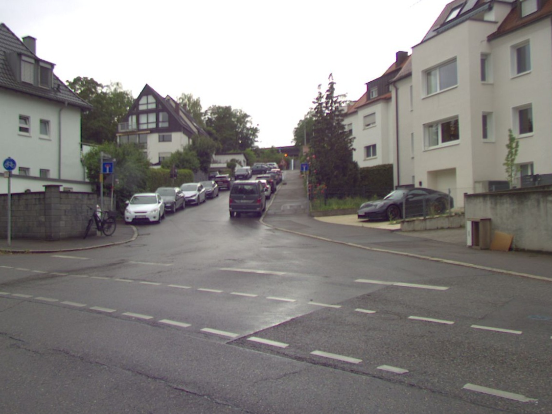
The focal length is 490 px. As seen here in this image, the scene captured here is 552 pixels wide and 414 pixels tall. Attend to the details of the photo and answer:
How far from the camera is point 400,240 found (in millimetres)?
16375

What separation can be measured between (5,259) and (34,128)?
1595 cm

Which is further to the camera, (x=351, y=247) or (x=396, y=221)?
(x=396, y=221)

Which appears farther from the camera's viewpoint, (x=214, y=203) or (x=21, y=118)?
(x=214, y=203)

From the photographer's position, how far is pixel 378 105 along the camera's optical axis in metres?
45.3

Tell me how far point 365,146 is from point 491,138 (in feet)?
67.8

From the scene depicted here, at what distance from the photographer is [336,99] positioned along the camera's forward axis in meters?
33.3

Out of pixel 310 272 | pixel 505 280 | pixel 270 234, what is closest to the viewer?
pixel 505 280

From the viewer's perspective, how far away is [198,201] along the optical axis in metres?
35.3

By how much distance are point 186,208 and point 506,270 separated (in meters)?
27.4

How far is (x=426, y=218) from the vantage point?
68.3 ft

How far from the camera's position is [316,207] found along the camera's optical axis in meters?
28.5

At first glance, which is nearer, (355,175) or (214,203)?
(355,175)

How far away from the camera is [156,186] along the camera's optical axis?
34.1 meters

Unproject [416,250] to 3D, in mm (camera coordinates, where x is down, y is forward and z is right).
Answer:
(1097, 13307, 3609)

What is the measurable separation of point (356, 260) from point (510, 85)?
727 inches

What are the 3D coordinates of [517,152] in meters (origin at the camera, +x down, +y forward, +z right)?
(-2.34, 22.94, 10.57)

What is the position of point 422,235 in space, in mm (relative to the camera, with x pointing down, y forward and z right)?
(924, 17397, 4937)

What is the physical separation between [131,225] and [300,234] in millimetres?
9746

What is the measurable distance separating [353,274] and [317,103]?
2493 cm

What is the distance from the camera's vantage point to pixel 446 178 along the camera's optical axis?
28676 mm

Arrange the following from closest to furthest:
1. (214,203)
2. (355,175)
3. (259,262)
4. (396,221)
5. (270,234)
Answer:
(259,262) → (270,234) → (396,221) → (355,175) → (214,203)

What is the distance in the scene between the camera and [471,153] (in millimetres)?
26096
